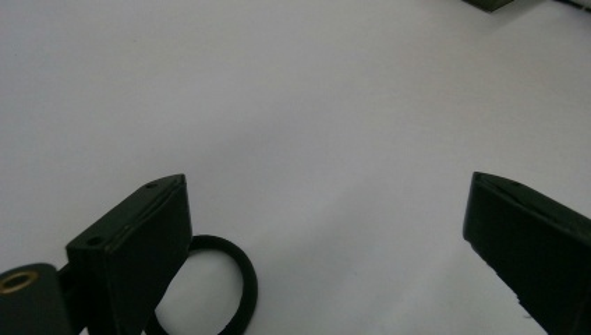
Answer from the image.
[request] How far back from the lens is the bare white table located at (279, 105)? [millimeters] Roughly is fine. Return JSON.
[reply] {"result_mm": 191}
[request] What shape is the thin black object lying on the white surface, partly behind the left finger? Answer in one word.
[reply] Ring
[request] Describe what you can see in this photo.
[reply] Two dark gripper fingers reach in from the lower left and right over a plain, pale surface. A black item lies partly behind the left finger, and the edges of some dark objects show in the top right corner. Most of the surface is empty.
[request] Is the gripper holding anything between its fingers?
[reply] No, the fingers are wide apart with nothing gripped between them.
